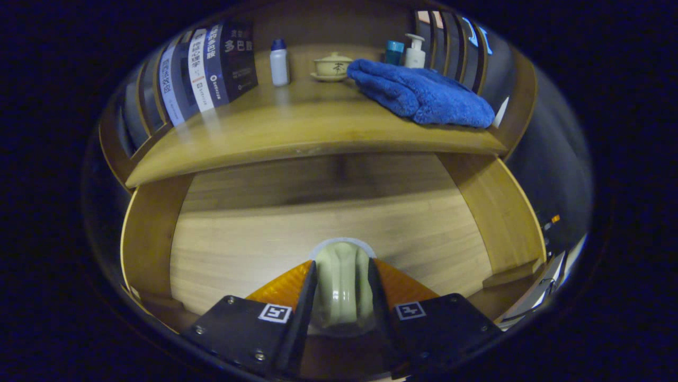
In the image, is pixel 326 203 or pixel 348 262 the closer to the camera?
pixel 348 262

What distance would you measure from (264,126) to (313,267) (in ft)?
0.501

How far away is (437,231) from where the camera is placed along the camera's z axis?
0.707 feet

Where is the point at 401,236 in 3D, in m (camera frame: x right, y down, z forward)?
(0.075, 0.058, 0.212)

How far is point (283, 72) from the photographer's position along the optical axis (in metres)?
0.231

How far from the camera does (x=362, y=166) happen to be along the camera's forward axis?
287 mm

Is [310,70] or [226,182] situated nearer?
[226,182]

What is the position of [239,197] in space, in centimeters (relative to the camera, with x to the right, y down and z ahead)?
(-16.7, -0.1, 24.2)

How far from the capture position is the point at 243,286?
0.159 m

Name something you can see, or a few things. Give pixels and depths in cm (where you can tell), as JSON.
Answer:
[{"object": "blue towel", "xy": [421, 93], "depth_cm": 12.0}, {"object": "white pump bottle", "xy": [415, 51]}, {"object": "saucer", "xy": [330, 78], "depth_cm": 24.7}, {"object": "blue cap", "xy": [278, 44]}, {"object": "teal container", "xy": [393, 52]}, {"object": "pale green drawer knob", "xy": [342, 281], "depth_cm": 11.6}]

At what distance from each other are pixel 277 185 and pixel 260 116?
0.426 feet

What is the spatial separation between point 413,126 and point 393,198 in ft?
0.425

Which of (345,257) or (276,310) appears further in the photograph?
(345,257)

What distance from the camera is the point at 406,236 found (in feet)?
0.697

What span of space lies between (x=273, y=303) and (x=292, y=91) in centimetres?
30.9

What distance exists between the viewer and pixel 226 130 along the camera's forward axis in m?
0.141

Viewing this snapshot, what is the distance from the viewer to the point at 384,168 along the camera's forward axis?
0.938 ft

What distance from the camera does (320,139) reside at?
0.410 ft
